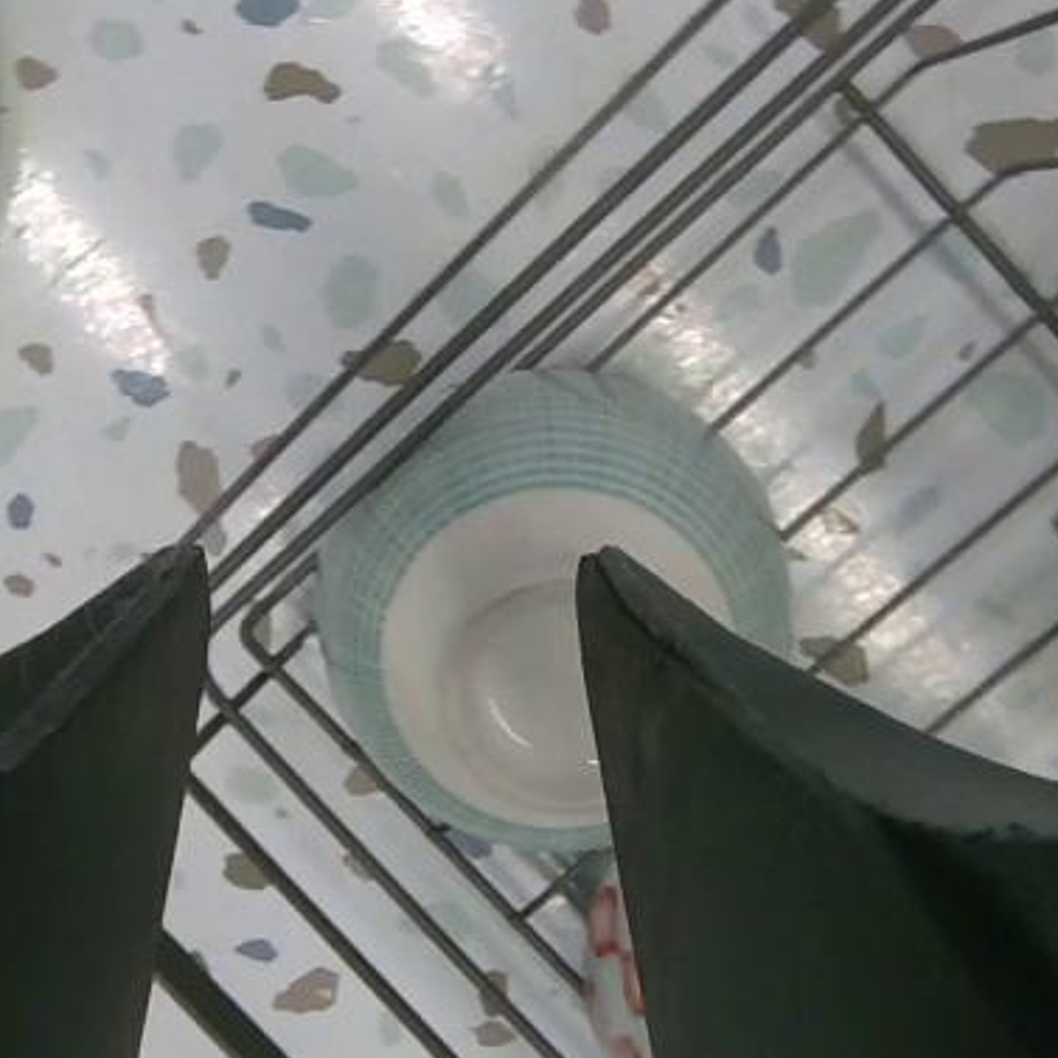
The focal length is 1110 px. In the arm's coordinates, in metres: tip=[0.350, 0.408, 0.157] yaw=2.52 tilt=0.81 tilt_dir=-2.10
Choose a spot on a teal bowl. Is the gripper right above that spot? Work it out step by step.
Teal bowl: pixel (447, 571)
Spot straight below the gripper: (427, 496)
Offset right in the image ≈ 0.005 m
Offset up in the image ≈ -0.014 m
Image right, in the arm's axes = (cos(yaw), sin(yaw)) = (cos(2.52), sin(2.52)) = (-0.813, 0.582)
Image up, in the arm's axes = (-sin(yaw), cos(yaw)) = (-0.582, -0.813)
Move = offset right * image right + offset up * image up = 0.005 * (-0.813, 0.582) + (-0.014) * (-0.582, -0.813) = (0.004, 0.014) m
Target = tip + move = (0.350, 0.408) + (0.004, 0.014) = (0.354, 0.422) m
Length of the move = sqrt(0.004^2 + 0.014^2) = 0.015 m
Lined up (within 0.02 m)? 0.015 < 0.02, so yes
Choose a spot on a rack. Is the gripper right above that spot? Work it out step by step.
Rack: pixel (834, 82)
Spot straight below the gripper: (427, 496)
Offset right in the image ≈ 0.096 m
Offset up in the image ≈ 0.097 m
Image right, in the arm's axes = (cos(yaw), sin(yaw)) = (cos(2.52), sin(2.52)) = (-0.813, 0.582)
Image up, in the arm's axes = (-sin(yaw), cos(yaw)) = (-0.582, -0.813)
Move = offset right * image right + offset up * image up = 0.096 * (-0.813, 0.582) + 0.097 * (-0.582, -0.813) = (-0.135, -0.023) m
Target = tip + move = (0.350, 0.408) + (-0.135, -0.023) = (0.215, 0.385) m
Length of the move = sqrt((-0.135)^2 + (-0.023)^2) = 0.137 m
Lined up (within 0.02 m)? 0.137 >= 0.02, so no
